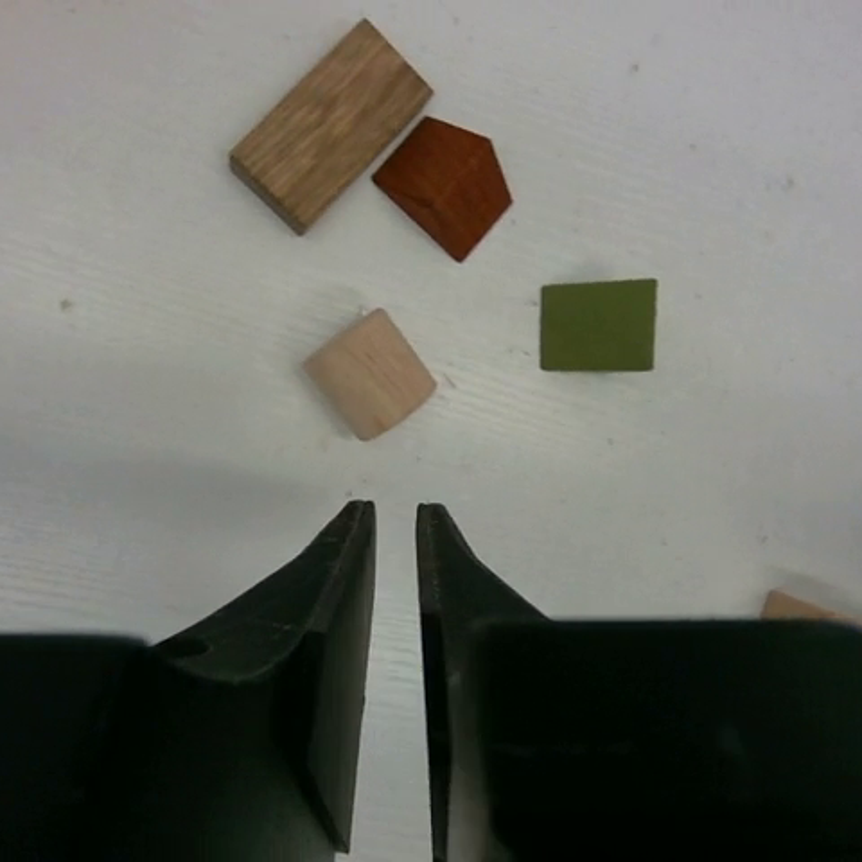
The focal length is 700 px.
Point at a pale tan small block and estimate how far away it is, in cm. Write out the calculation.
Position in the image: (367, 372)
Edges: (337, 332), (402, 422)
Apparent size = √((402 − 337)² + (422 − 332)²) = 111 px
True size ≈ 3.1 cm
Distance from the camera = focal length × true size ÷ apparent size = 700 × 3.1 ÷ 111 = 19.5 cm
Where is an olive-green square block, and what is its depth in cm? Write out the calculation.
Position in the image: (597, 324)
Edges: (539, 325), (654, 325)
Apparent size = 654 − 539 = 115 px
True size ≈ 3.8 cm
Distance from the camera = focal length × true size ÷ apparent size = 700 × 3.8 ÷ 115 = 23.1 cm
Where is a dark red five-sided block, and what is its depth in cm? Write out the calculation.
Position in the image: (448, 185)
Edges: (405, 136), (495, 222)
Apparent size = √((495 − 405)² + (222 − 136)²) = 124 px
True size ≈ 3.9 cm
Distance from the camera = focal length × true size ÷ apparent size = 700 × 3.9 ÷ 124 = 22.0 cm
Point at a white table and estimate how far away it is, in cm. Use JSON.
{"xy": [776, 146], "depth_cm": 25.8}
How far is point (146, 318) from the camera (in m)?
0.206
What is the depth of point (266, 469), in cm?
21.8
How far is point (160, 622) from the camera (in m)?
0.212
